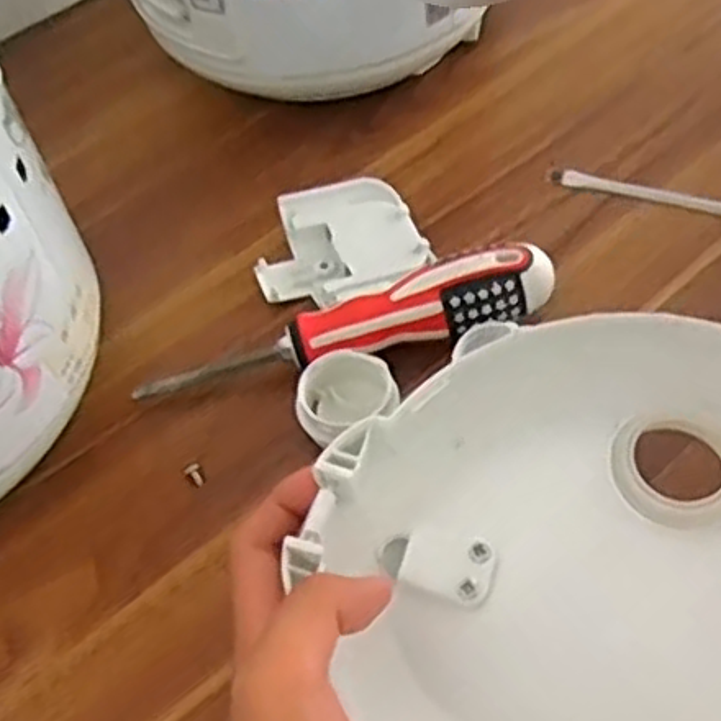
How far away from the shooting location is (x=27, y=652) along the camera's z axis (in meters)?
0.352

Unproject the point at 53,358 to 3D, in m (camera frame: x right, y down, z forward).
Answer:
(-0.117, -0.001, 0.363)

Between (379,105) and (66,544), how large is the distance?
0.957 feet

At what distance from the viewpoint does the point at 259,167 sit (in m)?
0.501

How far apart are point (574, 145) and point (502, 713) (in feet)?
1.010

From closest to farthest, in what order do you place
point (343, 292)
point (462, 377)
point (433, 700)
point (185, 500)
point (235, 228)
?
point (433, 700)
point (462, 377)
point (185, 500)
point (343, 292)
point (235, 228)

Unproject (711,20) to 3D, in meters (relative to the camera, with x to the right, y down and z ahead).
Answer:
(0.196, -0.189, 0.526)

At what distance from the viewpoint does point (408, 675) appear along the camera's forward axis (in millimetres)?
299

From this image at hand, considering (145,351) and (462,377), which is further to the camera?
(145,351)

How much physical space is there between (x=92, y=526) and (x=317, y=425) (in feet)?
0.325

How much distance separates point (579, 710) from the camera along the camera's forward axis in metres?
0.295

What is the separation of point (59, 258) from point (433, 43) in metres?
0.242

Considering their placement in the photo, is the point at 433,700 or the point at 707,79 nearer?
the point at 433,700

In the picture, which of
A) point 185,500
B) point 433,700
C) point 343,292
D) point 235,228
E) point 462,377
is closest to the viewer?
point 433,700

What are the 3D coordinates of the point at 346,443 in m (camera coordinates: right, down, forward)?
(-0.005, 0.028, 0.315)

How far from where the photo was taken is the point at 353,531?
318 mm

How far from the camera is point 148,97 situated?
1.769 ft

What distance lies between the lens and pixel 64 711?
1.110 feet

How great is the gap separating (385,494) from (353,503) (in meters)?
0.012

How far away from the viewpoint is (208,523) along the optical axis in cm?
37.9

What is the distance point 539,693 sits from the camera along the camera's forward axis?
0.298 meters

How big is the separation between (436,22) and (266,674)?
363 millimetres

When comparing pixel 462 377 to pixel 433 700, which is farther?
pixel 462 377
